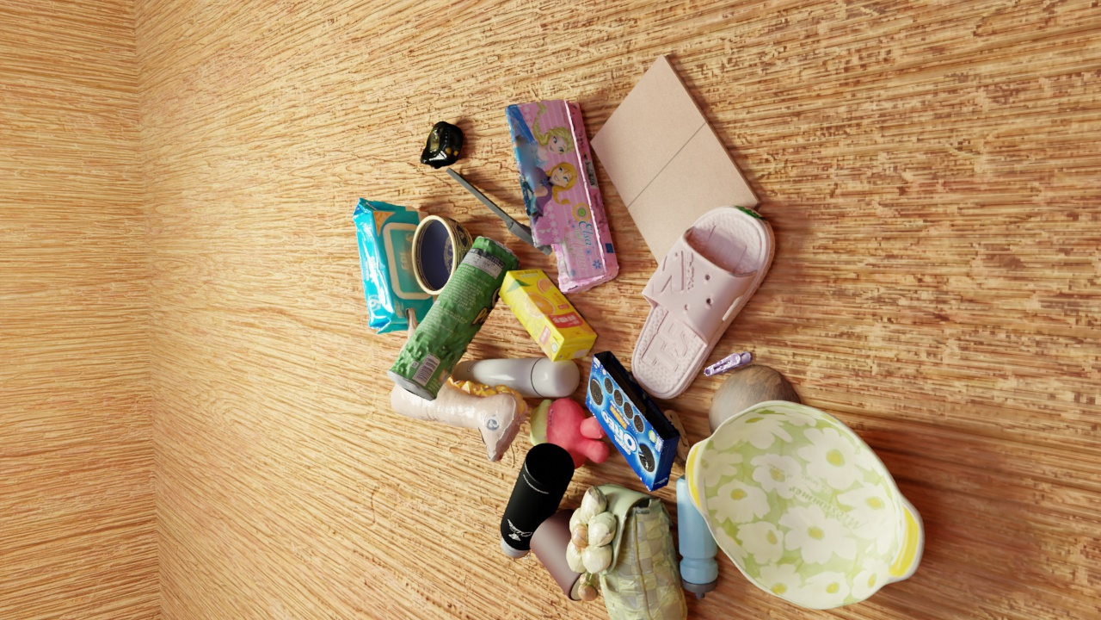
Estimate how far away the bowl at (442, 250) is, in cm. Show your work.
Opposite edges: (459, 224), (418, 285)
Physical size ≈ 10.7 cm
Size in the image = sqrt((459 - 418)^2 + (285 - 224)^2) = 73 px
Focal length ≈ 790 px
Depth = focal length * physical size / size in the image = 790 * 10.7 / 73 = 115.8 cm
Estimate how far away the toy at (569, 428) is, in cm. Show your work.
Opposite edges: (530, 434), (605, 434)
Physical size ≈ 9.4 cm
Size in the image = 605 - 530 = 75 px
Depth = focal length * physical size / size in the image = 790 * 9.4 / 75 = 99.0 cm
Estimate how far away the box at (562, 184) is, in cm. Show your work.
Opposite edges: (538, 101), (583, 290)
Physical size ≈ 23.3 cm
Size in the image = sqrt((583 - 538)^2 + (290 - 101)^2) = 194 px
Depth = focal length * physical size / size in the image = 790 * 23.3 / 194 = 94.9 cm
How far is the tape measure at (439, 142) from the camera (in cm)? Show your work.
Opposite edges: (451, 123), (435, 168)
Physical size ≈ 7.0 cm
Size in the image = sqrt((451 - 435)^2 + (168 - 123)^2) = 48 px
Depth = focal length * physical size / size in the image = 790 * 7.0 / 48 = 115.2 cm
